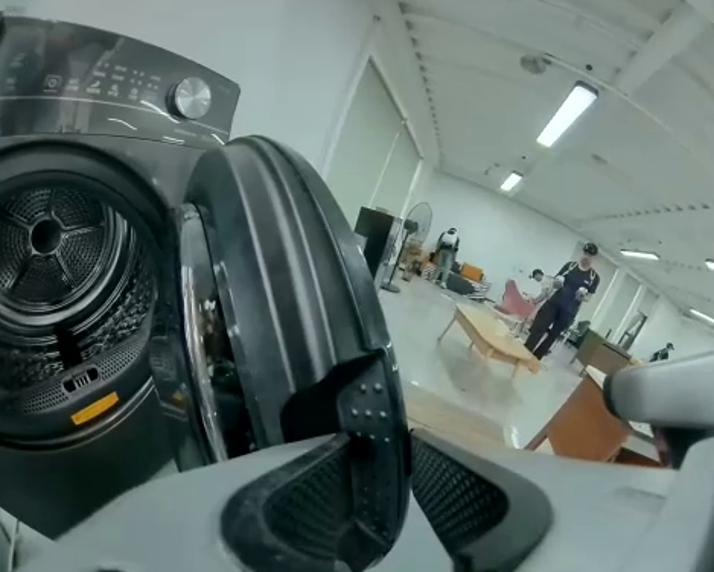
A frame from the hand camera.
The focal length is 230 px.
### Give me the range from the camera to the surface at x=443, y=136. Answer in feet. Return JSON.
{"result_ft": 12.8}

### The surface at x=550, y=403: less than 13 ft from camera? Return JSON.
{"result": true}

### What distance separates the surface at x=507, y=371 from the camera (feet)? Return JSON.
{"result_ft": 7.1}

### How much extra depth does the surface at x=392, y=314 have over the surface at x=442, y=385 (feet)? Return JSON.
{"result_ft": 3.7}

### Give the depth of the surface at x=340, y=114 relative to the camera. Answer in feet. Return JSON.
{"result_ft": 5.7}

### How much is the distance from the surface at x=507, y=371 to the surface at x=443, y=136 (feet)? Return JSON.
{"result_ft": 13.8}

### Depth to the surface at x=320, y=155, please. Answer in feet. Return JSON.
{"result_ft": 5.9}

